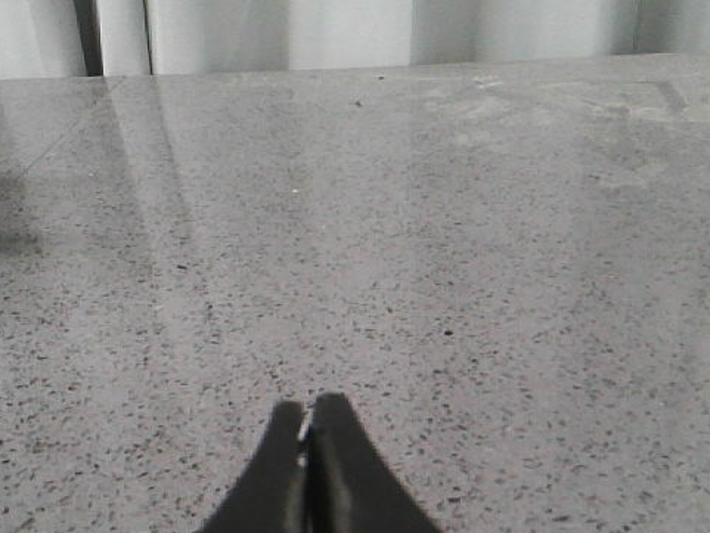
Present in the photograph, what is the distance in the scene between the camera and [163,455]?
8.81 inches

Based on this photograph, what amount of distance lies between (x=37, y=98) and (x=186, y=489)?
0.473 meters

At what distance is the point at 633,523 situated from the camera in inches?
7.93

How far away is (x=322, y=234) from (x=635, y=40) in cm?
44.5

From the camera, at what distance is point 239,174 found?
42.9cm

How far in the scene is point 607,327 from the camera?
0.927ft

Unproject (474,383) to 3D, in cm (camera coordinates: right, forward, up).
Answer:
(4.1, 25.3, -4.0)

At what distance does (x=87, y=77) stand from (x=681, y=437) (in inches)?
22.56

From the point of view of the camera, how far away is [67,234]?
1.190ft

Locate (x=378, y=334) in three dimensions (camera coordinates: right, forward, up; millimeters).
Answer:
(9, 280, -26)

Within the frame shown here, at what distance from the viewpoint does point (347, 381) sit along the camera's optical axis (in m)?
0.254

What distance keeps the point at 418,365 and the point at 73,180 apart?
0.266 meters

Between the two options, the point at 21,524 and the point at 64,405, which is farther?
the point at 64,405

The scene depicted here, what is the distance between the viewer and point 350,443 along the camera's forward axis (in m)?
0.097

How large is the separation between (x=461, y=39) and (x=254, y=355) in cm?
46.2

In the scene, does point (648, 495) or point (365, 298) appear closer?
point (648, 495)

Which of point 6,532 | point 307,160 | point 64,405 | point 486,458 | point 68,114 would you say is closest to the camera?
point 6,532

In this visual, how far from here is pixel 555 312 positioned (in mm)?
291

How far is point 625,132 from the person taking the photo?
47.5 cm

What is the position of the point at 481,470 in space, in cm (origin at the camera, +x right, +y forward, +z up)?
(3.7, 21.8, -6.0)

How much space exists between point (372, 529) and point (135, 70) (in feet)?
2.065

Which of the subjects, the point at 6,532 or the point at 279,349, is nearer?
the point at 6,532

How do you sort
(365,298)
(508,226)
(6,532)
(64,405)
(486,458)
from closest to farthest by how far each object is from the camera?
1. (6,532)
2. (486,458)
3. (64,405)
4. (365,298)
5. (508,226)
